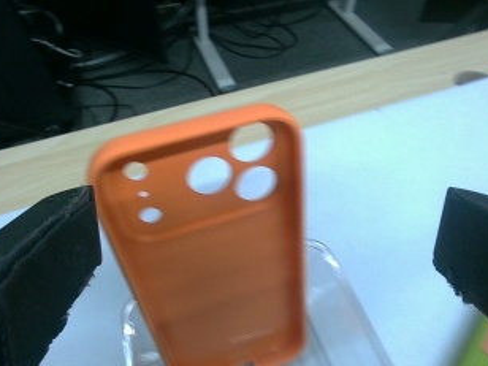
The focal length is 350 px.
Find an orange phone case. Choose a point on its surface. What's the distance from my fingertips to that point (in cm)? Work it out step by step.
Where the fingertips would meet: at (265, 198), depth ≈ 11.4 cm
Orange phone case: at (217, 254), depth ≈ 14.8 cm
Forward = object depth − fingertip depth = 14.8 − 11.4 = 3.4 cm
Right of the fingertips ≈ -1.7 cm
Down from the fingertips ≈ 2.6 cm
Total distance = √(forward² + right² + down²) = √(3.4² + (-1.7)² + 2.6²) = 4.6 cm
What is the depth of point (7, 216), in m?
0.27
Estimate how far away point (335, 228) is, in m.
0.26
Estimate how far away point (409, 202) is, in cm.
26.9
